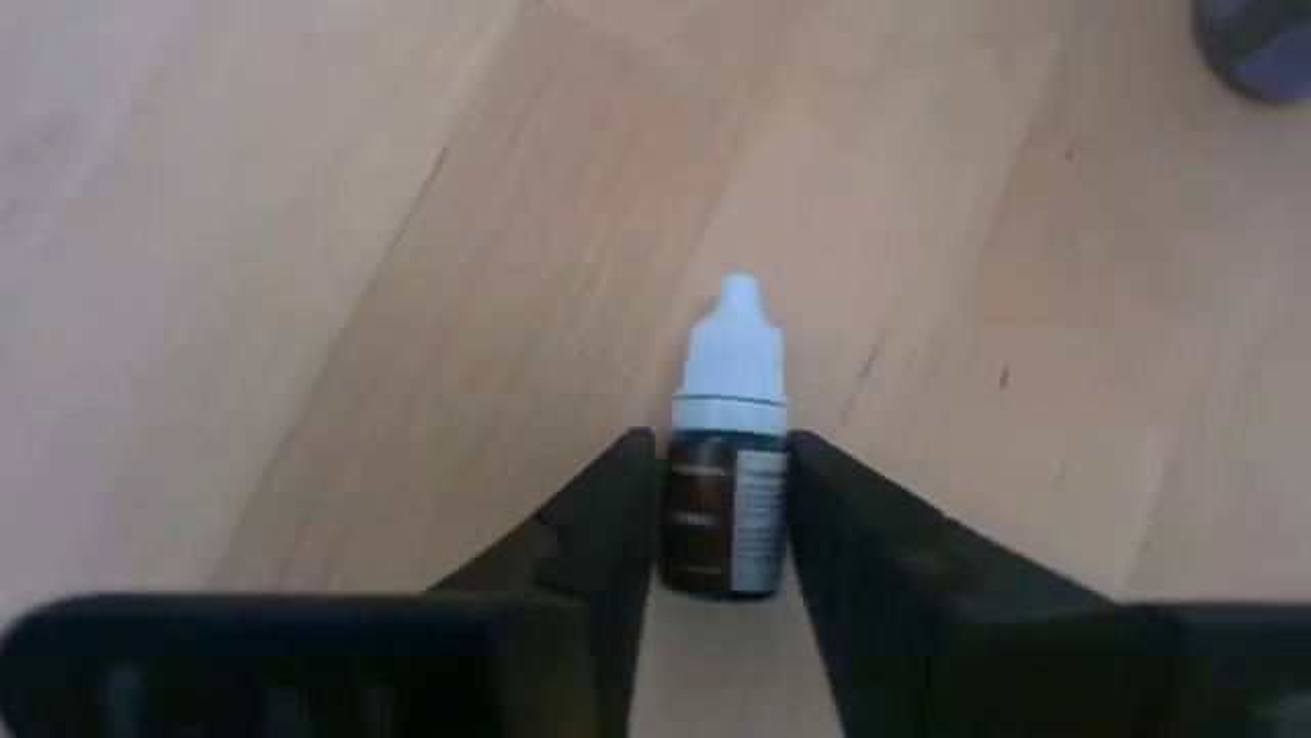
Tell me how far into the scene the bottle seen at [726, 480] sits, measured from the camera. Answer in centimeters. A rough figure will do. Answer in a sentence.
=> The z-distance from the camera to the bottle seen at [726, 480] is 9 centimeters.
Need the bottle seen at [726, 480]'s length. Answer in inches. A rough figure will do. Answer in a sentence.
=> Judging from the image, the bottle seen at [726, 480] is about 2 inches long.
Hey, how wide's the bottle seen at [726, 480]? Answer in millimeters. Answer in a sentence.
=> The breadth of the bottle seen at [726, 480] is about 16 millimeters.
